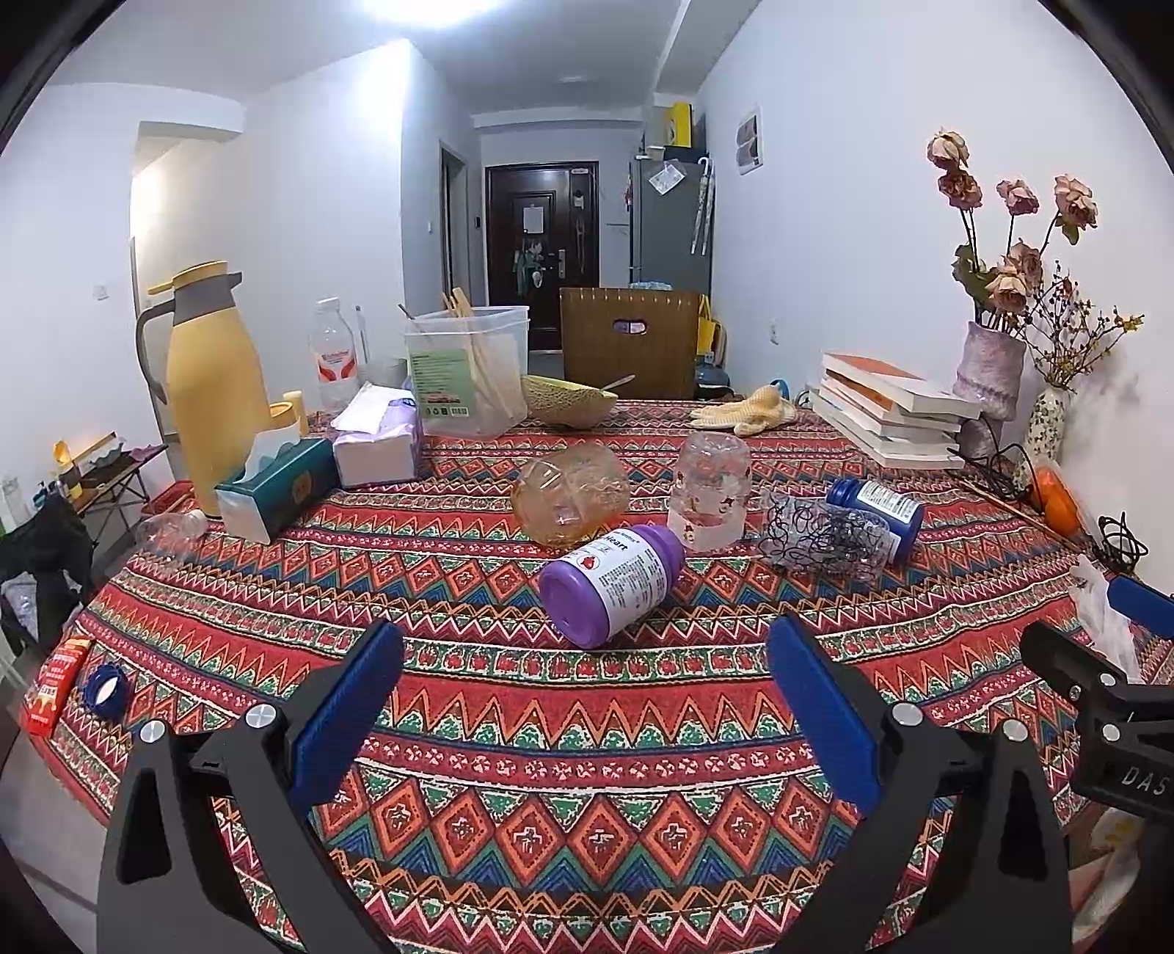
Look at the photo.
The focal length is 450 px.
Input: Does the purple bottle seen at x=613, y=584 measure wider than 1.7 inches across?
Output: yes
Input: What size is the purple bottle seen at x=613, y=584 along its longest edge?
Output: around 4 inches
Input: Give the 3D distance separating the blue bottle seen at x=877, y=507 and the yellow jug seen at x=213, y=382.
Output: around 28 inches
Input: Find the distance between the blue bottle seen at x=877, y=507 and the camera.
Output: around 14 inches
Input: Depth comparison between the patterned tablecloth seen at x=588, y=771 and the yellow jug seen at x=213, y=382: which is farther?
Output: the yellow jug
